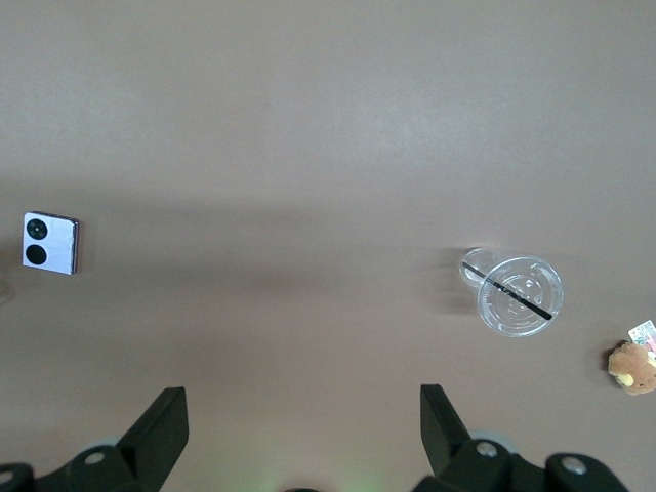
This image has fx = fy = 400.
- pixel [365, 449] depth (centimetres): 66.8
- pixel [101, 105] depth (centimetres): 56.1
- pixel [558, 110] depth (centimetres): 54.4
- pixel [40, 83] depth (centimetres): 55.7
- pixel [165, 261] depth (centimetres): 60.8
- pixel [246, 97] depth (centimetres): 55.3
